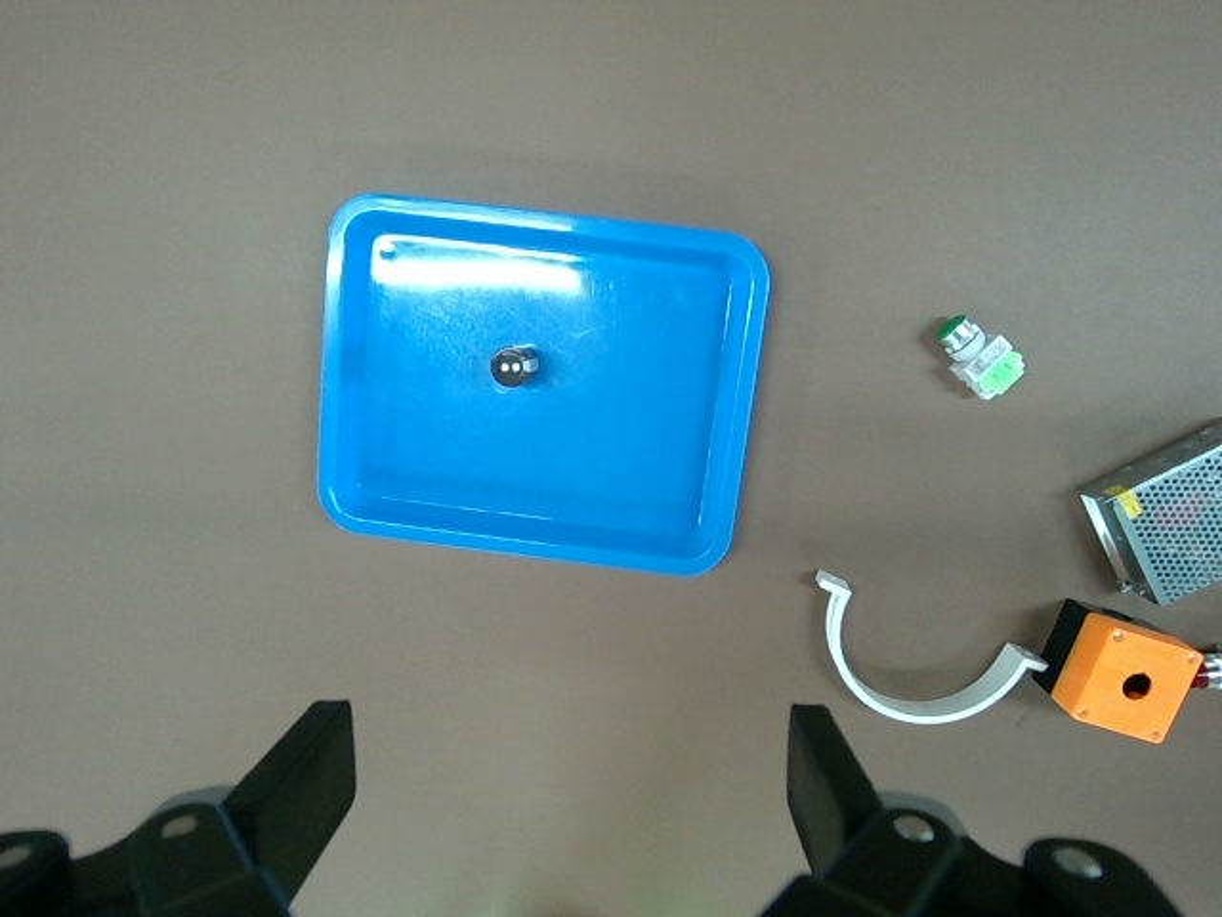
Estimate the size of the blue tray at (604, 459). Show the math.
Real span ≈ 33.2 cm
Edge pixels: (323, 359), (748, 408)
Apparent span = √((748 - 323)² + (408 - 359)²) = 428 px
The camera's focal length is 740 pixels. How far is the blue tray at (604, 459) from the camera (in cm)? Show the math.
Depth = focal length × real span / apparent span = 740 × 33.2 / 428 = 57.4 cm
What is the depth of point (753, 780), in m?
0.652
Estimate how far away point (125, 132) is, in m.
0.575
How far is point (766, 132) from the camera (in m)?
0.553
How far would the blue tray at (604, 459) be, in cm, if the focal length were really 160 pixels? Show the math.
Depth = focal length × real span / apparent span = 160 × 33.2 / 428 = 12.4 cm
